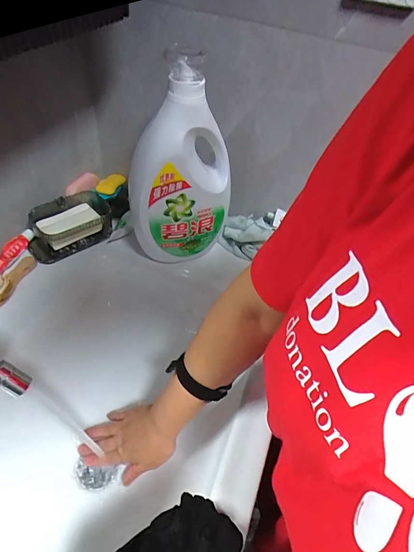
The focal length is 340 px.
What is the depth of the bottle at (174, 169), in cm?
56.0
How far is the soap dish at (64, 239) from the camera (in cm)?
64.8
